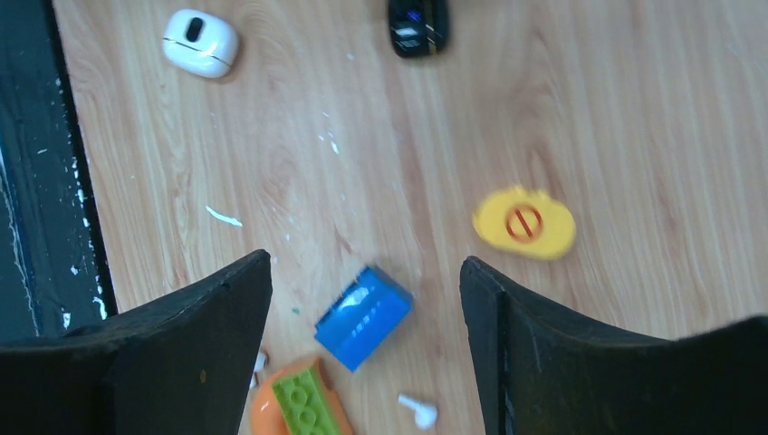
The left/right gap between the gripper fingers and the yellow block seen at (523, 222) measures 0.101 metres to the right.
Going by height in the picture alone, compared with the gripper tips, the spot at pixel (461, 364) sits lower.
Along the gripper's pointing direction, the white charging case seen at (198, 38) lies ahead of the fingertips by 0.201 metres.
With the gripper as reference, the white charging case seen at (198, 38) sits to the left.
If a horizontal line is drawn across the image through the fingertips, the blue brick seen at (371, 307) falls below it.
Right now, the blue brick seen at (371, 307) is 0.130 metres from the gripper tips.
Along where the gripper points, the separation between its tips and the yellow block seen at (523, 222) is 0.080 metres.
